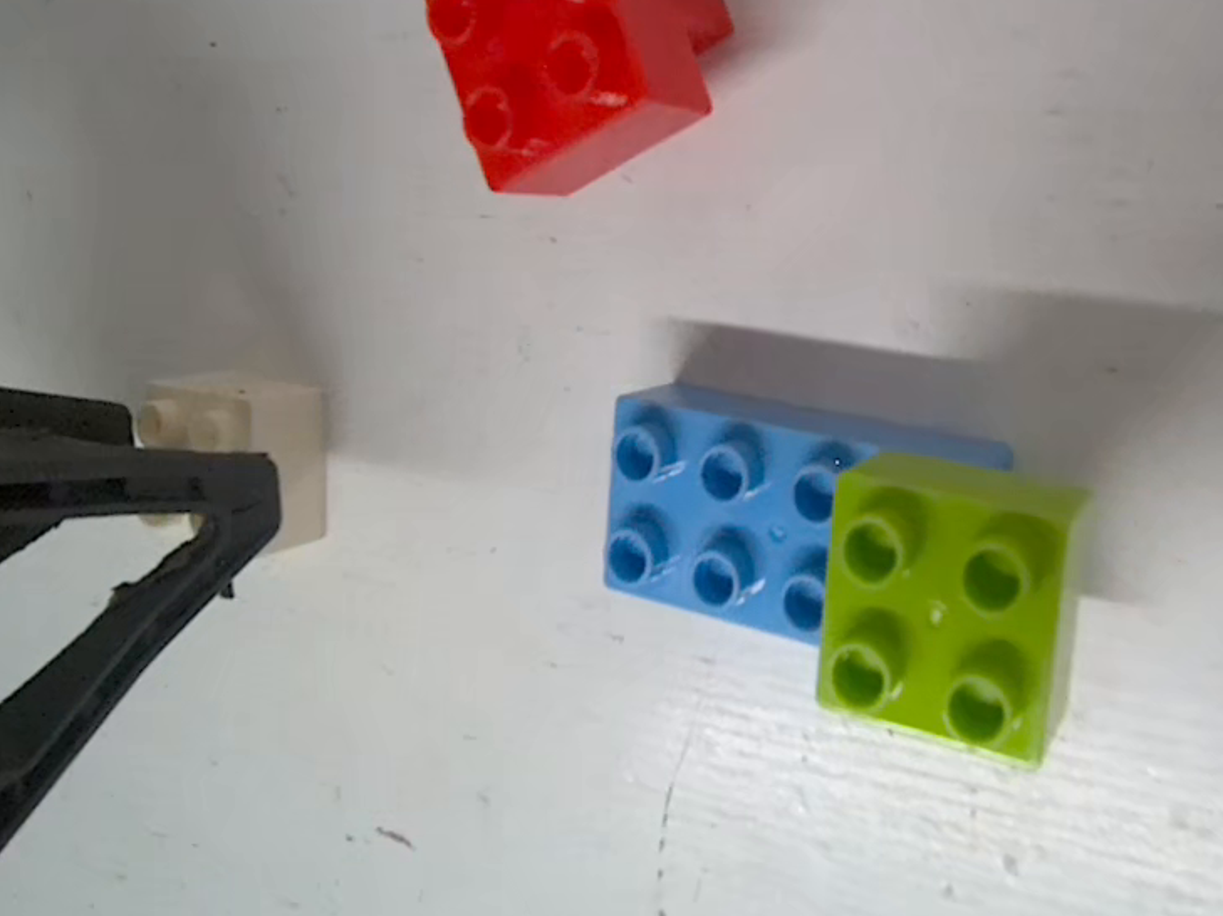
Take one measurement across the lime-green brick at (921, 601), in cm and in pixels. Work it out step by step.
Physical size ≈ 3.2 cm
Opposite edges: (828, 588), (1072, 624)
Size in pixels = √((1072 − 828)² + (624 − 588)²) = 247 px
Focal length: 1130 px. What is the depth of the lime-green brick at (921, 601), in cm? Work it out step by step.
Depth = focal length × physical size / size in pixels = 1130 × 3.2 / 247 = 14.6 cm
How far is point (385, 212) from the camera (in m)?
0.22
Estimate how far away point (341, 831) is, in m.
0.25
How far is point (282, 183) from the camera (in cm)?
23.3
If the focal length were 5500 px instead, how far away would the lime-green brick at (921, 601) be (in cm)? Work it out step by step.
Depth = focal length × physical size / size in pixels = 5500 × 3.2 / 247 = 71.3 cm
